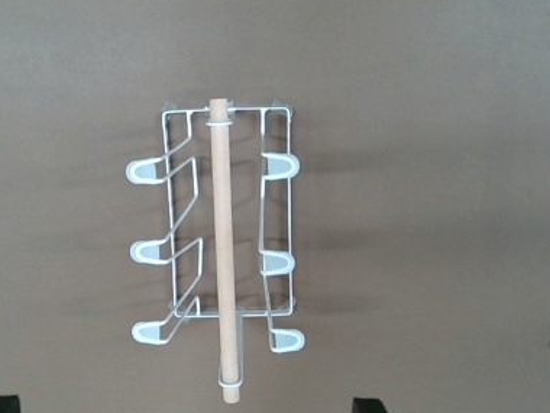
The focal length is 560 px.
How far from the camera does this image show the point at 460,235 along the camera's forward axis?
631mm

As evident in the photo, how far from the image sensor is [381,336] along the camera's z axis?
65.1cm

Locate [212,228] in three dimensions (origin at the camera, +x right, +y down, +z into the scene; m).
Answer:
(-0.070, 0.024, 0.613)

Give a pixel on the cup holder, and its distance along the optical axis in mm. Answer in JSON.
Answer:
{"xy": [291, 213], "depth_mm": 614}

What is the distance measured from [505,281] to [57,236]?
502 millimetres

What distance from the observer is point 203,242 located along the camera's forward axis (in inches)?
24.25

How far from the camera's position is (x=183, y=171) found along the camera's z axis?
0.598m

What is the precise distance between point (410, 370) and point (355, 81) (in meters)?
0.334

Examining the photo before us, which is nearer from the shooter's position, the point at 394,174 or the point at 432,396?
the point at 394,174

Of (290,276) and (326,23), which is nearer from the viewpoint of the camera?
(326,23)

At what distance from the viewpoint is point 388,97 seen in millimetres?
597

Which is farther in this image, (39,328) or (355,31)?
(39,328)

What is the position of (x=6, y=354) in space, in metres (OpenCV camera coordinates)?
(-0.318, 0.175, 0.633)

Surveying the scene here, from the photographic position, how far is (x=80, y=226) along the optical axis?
0.607m

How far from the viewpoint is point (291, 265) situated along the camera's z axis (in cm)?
45.8

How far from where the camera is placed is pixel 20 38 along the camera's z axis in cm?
56.4

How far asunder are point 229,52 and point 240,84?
34mm

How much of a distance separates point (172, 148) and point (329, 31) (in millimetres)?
199
